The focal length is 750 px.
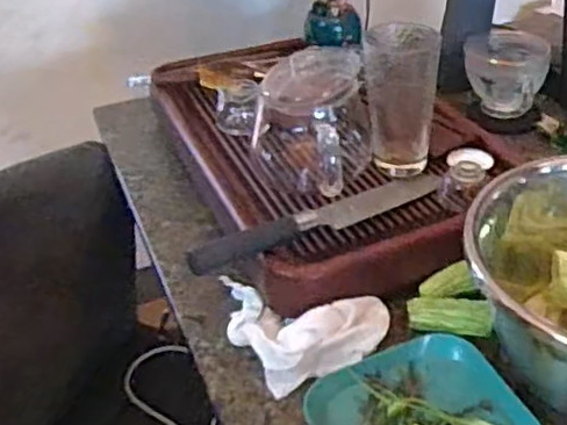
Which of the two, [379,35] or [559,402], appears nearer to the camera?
[559,402]

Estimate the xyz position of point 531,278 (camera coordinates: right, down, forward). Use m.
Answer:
(0.235, 0.063, 0.705)

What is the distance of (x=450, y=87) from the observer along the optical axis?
0.995 m

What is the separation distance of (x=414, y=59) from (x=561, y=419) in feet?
1.142

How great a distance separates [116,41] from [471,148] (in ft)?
3.250

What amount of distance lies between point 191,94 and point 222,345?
1.245ft

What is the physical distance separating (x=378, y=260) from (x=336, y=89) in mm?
160

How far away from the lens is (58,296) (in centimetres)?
96.0

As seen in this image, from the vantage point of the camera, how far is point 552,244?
0.730 m

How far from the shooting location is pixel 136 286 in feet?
3.608

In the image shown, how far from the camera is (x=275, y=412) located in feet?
1.971

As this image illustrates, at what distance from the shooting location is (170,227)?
814 mm

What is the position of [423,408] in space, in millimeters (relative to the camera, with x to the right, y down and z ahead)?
(105, 142, 574)

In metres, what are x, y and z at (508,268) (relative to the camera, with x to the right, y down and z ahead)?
(0.180, 0.045, 0.596)

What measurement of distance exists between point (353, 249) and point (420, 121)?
0.499 ft

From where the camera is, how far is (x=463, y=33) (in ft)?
3.157

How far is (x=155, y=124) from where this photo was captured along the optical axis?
0.977 m

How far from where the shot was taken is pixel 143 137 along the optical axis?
0.962 meters

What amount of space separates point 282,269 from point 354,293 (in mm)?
71
